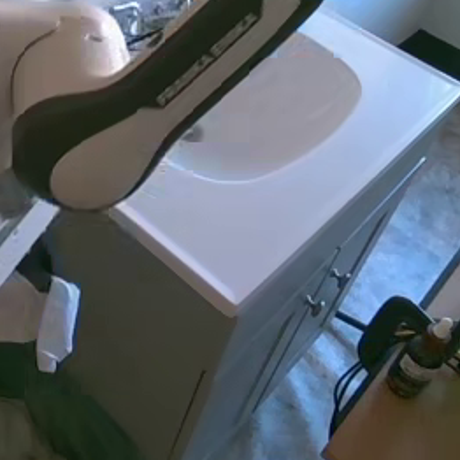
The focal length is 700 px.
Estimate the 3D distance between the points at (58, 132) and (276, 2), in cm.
16.4
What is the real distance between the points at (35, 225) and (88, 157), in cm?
22.8
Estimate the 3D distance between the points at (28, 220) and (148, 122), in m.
0.237
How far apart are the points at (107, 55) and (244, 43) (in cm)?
11.4
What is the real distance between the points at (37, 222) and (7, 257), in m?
0.046
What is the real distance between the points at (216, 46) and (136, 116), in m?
0.070
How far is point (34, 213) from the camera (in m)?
0.665
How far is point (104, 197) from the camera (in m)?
0.490
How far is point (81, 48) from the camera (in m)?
0.518
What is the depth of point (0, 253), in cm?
63.6
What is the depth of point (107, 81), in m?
0.472
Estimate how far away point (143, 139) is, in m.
0.474
